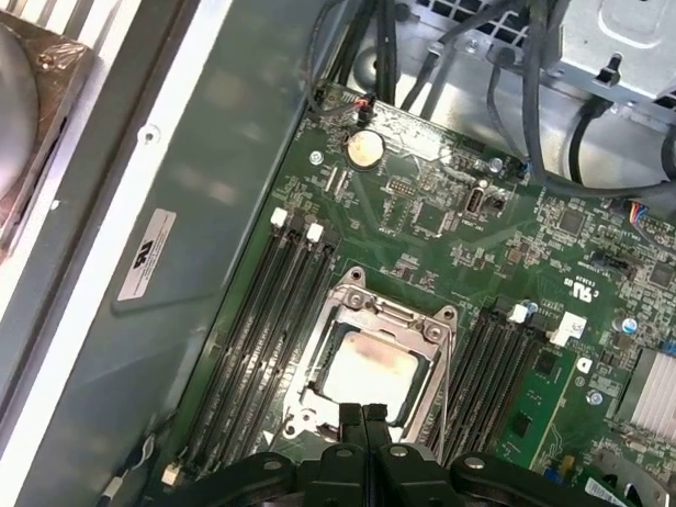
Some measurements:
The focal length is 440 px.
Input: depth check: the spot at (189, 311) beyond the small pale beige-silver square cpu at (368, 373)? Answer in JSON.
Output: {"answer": false}
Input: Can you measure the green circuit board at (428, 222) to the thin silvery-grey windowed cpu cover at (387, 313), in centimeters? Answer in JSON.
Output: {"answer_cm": 5.6}
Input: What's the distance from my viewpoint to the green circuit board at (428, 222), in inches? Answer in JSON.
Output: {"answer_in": 9.6}
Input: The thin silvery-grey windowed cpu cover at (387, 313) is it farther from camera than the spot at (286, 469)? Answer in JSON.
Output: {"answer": true}
